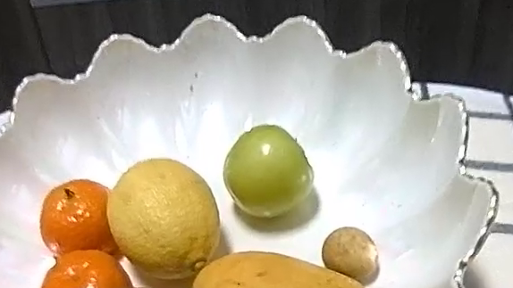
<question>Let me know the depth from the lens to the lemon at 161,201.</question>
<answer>about 9.7 in</answer>
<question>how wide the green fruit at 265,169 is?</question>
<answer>about 1.7 in</answer>
